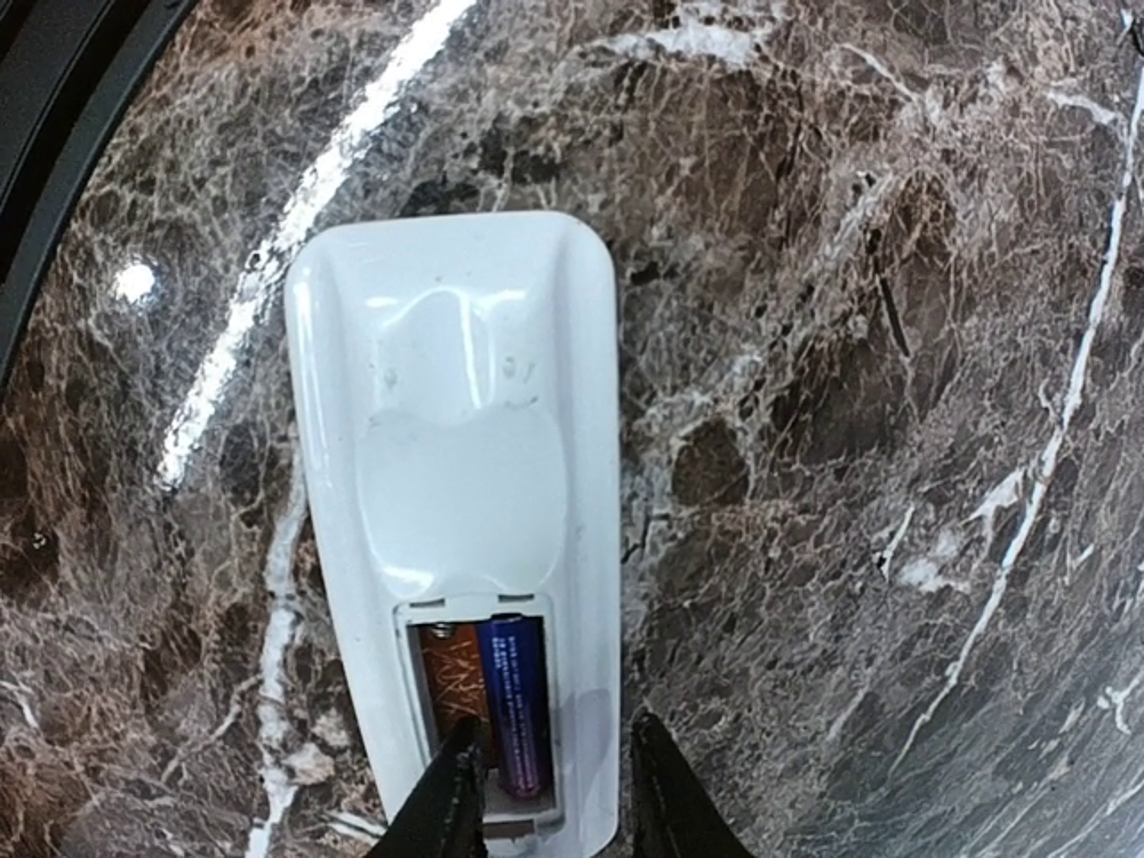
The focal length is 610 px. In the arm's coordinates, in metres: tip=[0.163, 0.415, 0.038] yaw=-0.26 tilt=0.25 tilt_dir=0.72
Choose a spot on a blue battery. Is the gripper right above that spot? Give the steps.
Blue battery: pixel (510, 642)
Where the gripper would land: (554, 725)
Offset right in the image ≈ -0.007 m
Offset up in the image ≈ 0.019 m
Image right, in the arm's axes = (cos(yaw), sin(yaw)) = (cos(-0.26), sin(-0.26)) = (0.966, -0.257)
Image up, in the arm's axes = (-sin(yaw), cos(yaw)) = (0.257, 0.966)
Move = offset right × image right + offset up × image up = -0.007 × (0.966, -0.257) + 0.019 × (0.257, 0.966) = (-0.002, 0.020) m
Goal = tip + move = (0.163, 0.415) + (-0.002, 0.020) = (0.161, 0.435) m
Distance to move = √((-0.002)² + 0.020²) = 0.02010 m
Lined up (within 0.02 m)? 0.02010 ≥ 0.02, so no
